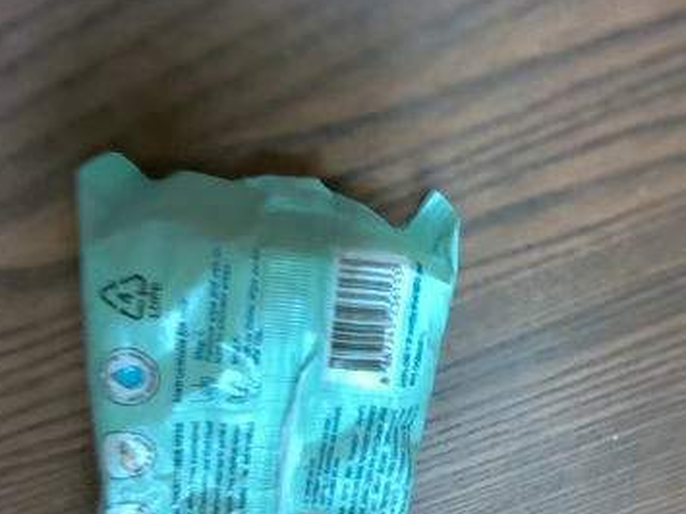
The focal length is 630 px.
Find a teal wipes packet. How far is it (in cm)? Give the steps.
Position in the image: (265, 298)
Opposite edges: (91, 393), (421, 434)
Apparent size = sqrt((421 - 91)**2 + (434 - 393)**2) = 333 px
Physical size ~ 7.3 cm
Distance from the camera = focal length * physical size / apparent size = 630 * 7.3 / 333 = 13.8 cm
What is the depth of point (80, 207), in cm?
12.5
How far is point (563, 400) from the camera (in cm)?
17.6
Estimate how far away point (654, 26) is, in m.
0.137
